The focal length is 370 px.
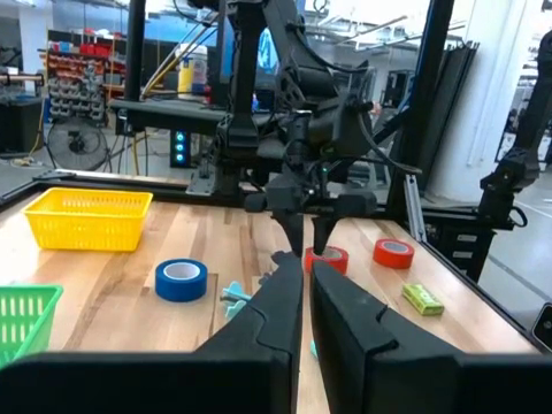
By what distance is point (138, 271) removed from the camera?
1.804ft

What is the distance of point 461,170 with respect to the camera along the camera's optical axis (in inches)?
147.33

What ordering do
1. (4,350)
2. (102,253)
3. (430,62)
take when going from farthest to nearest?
1. (430,62)
2. (102,253)
3. (4,350)

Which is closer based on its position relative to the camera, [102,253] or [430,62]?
[102,253]

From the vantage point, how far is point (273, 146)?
727mm

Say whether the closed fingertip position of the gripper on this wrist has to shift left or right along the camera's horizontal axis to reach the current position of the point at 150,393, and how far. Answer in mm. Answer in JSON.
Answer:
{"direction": "left", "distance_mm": 21}

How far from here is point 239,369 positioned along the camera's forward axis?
0.04m

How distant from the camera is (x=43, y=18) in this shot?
3698 millimetres

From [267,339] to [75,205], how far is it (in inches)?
28.72

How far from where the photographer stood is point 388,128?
0.82 metres

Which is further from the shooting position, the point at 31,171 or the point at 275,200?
the point at 31,171

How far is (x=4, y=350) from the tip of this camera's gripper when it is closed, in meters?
0.38

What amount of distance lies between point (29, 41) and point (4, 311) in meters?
4.44

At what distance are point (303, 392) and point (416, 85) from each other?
66.3cm

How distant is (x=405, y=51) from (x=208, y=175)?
11.887 ft

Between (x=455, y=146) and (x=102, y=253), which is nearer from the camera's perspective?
(x=102, y=253)

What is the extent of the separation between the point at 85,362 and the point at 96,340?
1.354 feet

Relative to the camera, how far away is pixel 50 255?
56.7cm

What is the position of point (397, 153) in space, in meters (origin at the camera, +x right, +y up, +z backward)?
(0.270, 0.119, -0.834)

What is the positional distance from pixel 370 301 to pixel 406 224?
868mm

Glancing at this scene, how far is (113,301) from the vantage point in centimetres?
46.5

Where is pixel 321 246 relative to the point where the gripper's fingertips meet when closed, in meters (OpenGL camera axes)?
(0.058, -0.038, -0.440)

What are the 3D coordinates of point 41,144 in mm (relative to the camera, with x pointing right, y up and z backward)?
(-2351, 630, -3699)

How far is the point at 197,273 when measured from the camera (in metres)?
0.51

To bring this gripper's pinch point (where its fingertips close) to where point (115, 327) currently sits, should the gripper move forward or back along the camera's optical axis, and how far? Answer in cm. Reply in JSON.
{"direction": "forward", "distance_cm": 30.6}

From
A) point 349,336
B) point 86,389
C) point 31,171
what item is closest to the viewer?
point 86,389

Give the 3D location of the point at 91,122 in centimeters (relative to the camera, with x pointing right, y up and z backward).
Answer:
(-162.9, 74.6, -326.4)
